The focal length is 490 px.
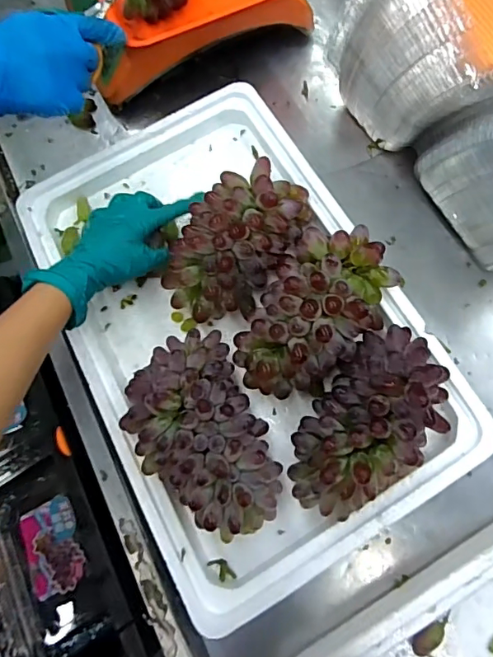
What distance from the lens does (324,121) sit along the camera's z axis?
58.3 centimetres

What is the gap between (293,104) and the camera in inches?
23.43

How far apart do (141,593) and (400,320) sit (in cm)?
33.6

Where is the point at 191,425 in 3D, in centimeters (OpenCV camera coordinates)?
(-4.3, 7.5, 41.7)

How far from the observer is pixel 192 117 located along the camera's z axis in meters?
0.560

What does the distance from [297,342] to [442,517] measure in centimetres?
22.5

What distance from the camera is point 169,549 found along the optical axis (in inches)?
17.76

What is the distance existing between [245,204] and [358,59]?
7.66 inches

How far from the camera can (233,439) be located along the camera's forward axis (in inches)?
16.28

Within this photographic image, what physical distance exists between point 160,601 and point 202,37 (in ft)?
1.935

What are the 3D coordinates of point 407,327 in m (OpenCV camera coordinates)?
(0.154, -0.003, 0.461)

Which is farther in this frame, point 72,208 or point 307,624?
point 72,208

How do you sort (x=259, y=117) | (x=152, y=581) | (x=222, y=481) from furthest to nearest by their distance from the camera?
(x=259, y=117)
(x=152, y=581)
(x=222, y=481)

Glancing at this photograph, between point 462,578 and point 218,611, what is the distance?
199 mm

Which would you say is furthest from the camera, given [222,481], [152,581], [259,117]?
[259,117]

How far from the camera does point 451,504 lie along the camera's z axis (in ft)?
1.581

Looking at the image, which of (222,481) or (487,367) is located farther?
(487,367)

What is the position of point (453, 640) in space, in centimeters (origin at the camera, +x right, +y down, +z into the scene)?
(17.3, 25.3, 43.9)

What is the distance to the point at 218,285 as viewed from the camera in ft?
1.509

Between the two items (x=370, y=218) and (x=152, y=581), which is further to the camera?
(x=370, y=218)

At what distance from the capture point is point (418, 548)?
1.582ft

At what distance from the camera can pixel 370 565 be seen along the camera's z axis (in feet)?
1.579

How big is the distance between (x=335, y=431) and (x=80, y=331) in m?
0.267
